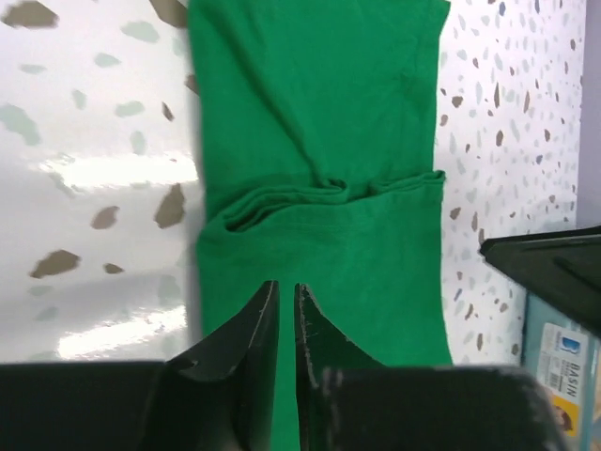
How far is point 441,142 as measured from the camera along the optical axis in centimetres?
33.7

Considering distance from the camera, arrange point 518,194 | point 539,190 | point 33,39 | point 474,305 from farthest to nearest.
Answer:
1. point 539,190
2. point 518,194
3. point 474,305
4. point 33,39

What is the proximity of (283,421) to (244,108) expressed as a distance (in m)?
0.181

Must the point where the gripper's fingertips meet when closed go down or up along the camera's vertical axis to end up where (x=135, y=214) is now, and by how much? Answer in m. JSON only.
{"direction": "up", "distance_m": 0.031}

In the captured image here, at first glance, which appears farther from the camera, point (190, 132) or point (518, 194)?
point (518, 194)

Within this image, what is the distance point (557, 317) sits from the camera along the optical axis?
0.437m

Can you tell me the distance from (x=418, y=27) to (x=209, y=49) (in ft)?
0.601

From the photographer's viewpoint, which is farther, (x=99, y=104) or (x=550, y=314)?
(x=550, y=314)

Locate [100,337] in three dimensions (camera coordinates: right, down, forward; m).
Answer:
(-0.102, 0.054, 0.179)

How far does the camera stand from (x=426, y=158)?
0.308 metres

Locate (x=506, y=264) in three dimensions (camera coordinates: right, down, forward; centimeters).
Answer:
(11.9, 2.1, 21.6)

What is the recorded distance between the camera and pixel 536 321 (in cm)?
46.0

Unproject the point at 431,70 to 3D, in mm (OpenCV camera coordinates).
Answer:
(103, -130, 301)

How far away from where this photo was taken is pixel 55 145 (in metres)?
0.162

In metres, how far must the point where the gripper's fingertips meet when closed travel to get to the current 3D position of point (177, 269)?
0.081

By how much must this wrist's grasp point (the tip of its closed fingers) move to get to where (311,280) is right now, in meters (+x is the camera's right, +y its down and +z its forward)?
(0.011, 0.009, 0.086)

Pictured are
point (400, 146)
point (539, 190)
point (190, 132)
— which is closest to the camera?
point (190, 132)

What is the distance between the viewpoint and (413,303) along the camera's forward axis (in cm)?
30.7

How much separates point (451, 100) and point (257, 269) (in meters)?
0.254

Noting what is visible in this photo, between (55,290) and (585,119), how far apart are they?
0.696m

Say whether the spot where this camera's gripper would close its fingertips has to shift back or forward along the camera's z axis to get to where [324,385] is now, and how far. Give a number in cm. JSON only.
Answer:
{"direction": "back", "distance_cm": 11.5}

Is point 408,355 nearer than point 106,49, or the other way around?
point 106,49

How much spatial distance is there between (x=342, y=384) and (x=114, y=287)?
17.9 centimetres

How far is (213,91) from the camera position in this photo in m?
0.193

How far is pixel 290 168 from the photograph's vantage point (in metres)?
0.221

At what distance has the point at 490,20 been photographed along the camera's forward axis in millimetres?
373
